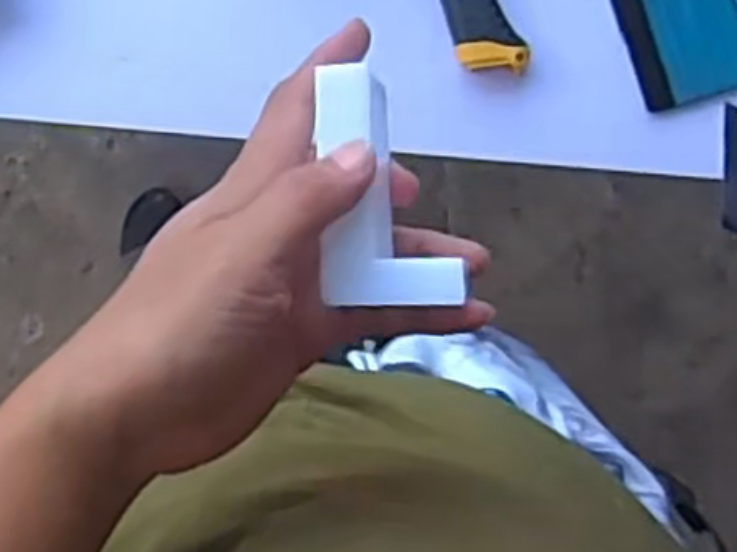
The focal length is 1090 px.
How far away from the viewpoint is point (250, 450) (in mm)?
507

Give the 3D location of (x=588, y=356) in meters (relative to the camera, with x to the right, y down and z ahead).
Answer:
(0.269, 0.098, 1.501)

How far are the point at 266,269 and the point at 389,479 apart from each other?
14.4 cm

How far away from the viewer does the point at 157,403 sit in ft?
1.129

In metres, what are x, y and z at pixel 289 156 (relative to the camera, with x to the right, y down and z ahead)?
(-0.029, -0.042, 0.383)

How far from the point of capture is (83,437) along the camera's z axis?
1.135 feet

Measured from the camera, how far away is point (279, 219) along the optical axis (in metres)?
0.346

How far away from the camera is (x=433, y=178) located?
144.0 cm

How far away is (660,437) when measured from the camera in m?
1.512

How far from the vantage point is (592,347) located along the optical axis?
4.899ft

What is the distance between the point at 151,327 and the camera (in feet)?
1.107

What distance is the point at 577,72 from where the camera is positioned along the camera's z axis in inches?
28.22

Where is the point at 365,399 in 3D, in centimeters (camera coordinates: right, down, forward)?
(-0.5, 6.0, 56.3)

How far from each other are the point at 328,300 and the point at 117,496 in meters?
0.101
